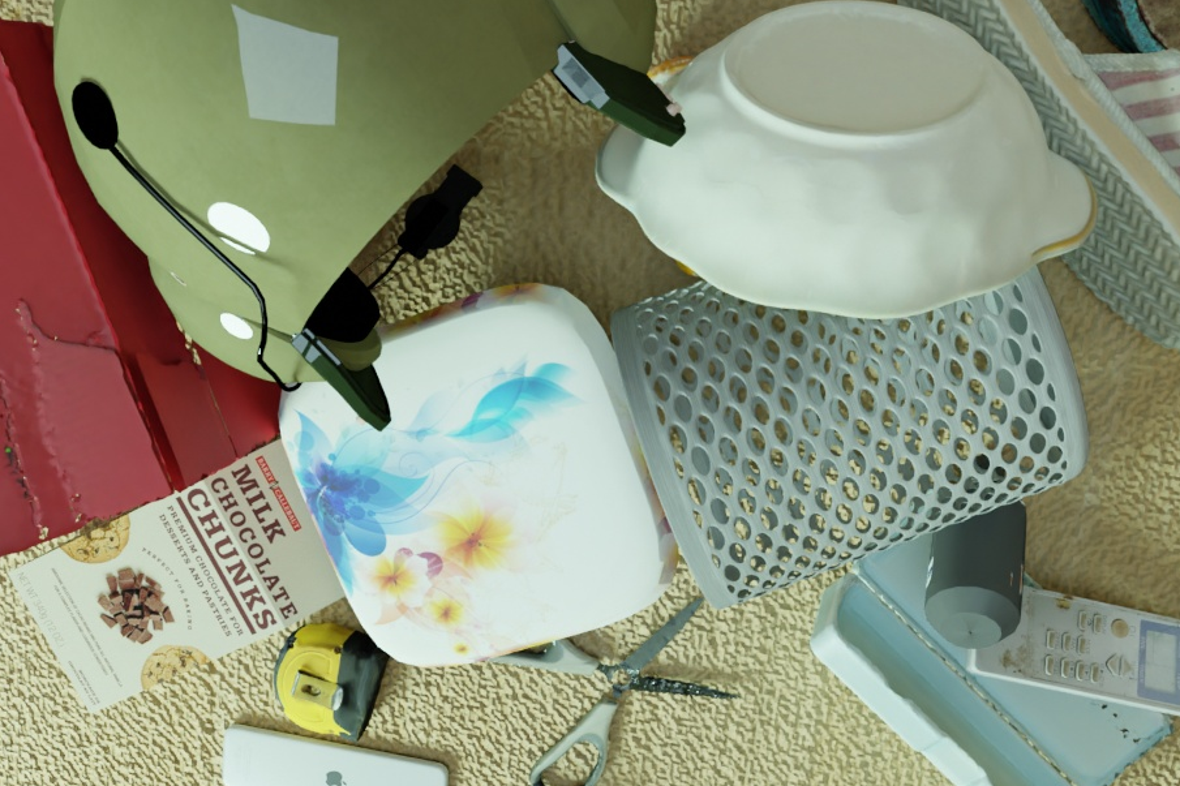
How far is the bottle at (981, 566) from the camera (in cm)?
61.0
